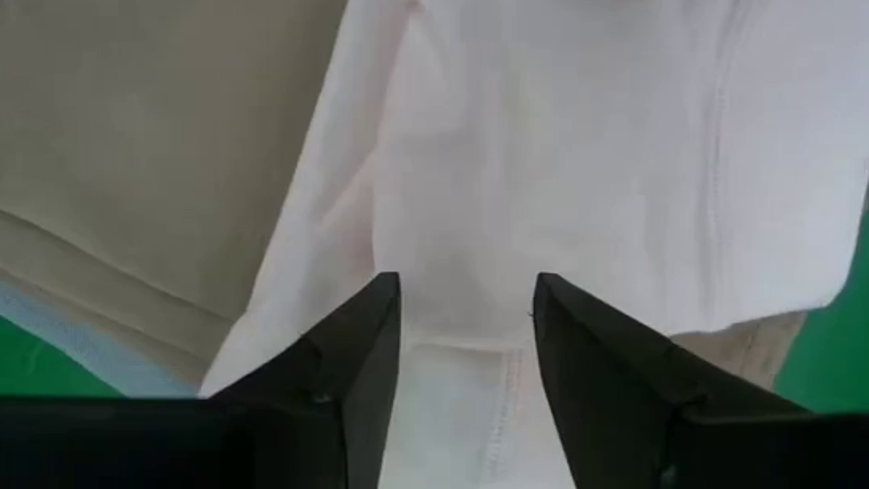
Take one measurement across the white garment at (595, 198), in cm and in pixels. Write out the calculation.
Physical size ≈ 14.7 cm
Endpoints: (320, 98), (839, 288)
Size in the image = √((839 − 320)² + (288 − 98)²) = 553 px
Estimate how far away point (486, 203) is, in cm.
12.1
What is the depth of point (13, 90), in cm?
12.6
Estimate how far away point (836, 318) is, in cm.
23.6
